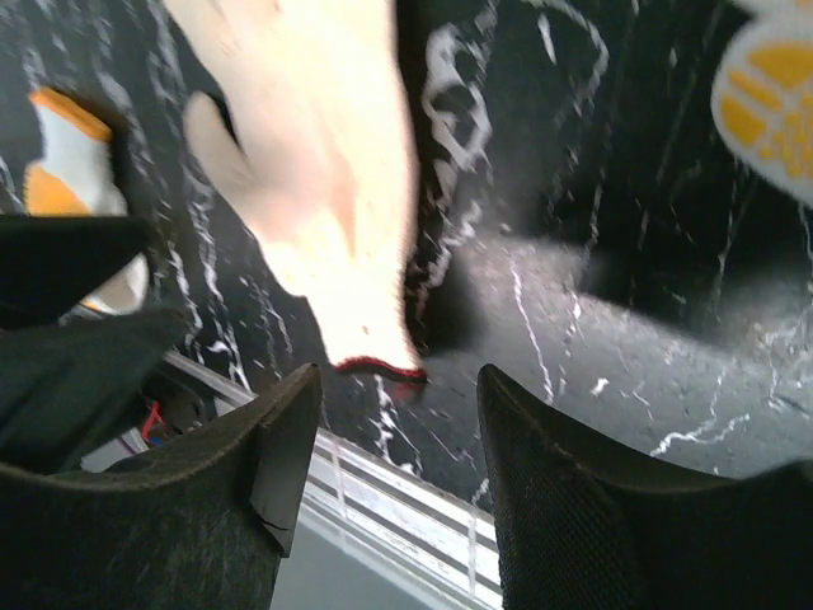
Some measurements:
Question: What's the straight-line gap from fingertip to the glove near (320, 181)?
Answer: Around 0.096 m, I'd say.

